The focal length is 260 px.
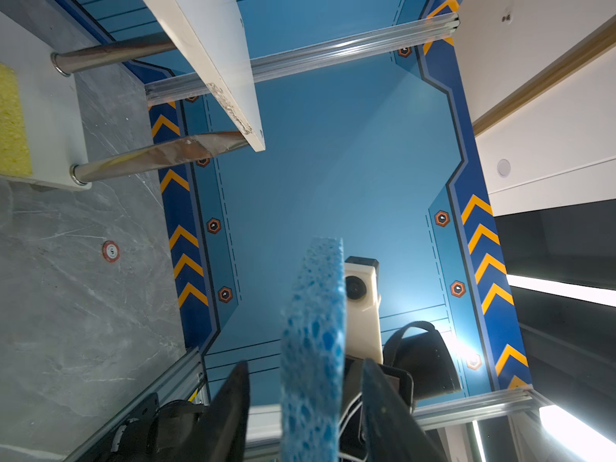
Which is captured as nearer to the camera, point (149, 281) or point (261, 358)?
point (149, 281)

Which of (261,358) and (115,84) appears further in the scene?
(261,358)

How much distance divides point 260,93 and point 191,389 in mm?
814

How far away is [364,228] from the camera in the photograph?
0.772 meters

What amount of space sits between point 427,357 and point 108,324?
52.8 cm

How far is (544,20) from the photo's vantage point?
1.525m

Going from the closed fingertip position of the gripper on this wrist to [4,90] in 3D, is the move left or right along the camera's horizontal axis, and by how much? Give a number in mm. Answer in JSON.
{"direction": "left", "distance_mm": 341}

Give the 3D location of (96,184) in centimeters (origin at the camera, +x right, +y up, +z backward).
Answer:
(-41.3, 8.4, -50.1)

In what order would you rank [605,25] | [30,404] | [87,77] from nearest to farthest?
[30,404]
[87,77]
[605,25]

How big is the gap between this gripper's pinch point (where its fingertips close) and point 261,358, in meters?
0.746

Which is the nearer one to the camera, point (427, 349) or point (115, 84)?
point (427, 349)

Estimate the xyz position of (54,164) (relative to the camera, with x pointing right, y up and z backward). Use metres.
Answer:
(-0.346, 0.085, -0.350)

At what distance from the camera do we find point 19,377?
12.85 inches

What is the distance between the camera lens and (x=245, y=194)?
786 millimetres

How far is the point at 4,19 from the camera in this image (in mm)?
314

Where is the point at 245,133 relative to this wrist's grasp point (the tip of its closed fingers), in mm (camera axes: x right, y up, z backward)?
(-77, 162, -223)

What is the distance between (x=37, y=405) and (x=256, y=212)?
0.554 meters

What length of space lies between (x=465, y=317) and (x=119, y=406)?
846 mm

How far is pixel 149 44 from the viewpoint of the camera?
1.230 ft

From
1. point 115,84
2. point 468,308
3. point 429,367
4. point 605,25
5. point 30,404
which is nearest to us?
point 429,367

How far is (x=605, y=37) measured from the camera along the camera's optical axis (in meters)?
1.239

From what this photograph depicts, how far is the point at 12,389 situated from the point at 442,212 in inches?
35.96

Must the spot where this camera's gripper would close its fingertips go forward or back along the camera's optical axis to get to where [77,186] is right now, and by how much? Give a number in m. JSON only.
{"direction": "forward", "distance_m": 0.286}

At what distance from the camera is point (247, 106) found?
0.301 metres

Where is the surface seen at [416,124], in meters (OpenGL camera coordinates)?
(0.327, 0.300, -0.777)

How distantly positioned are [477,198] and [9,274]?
3.275 feet

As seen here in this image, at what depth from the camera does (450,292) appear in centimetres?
75.9
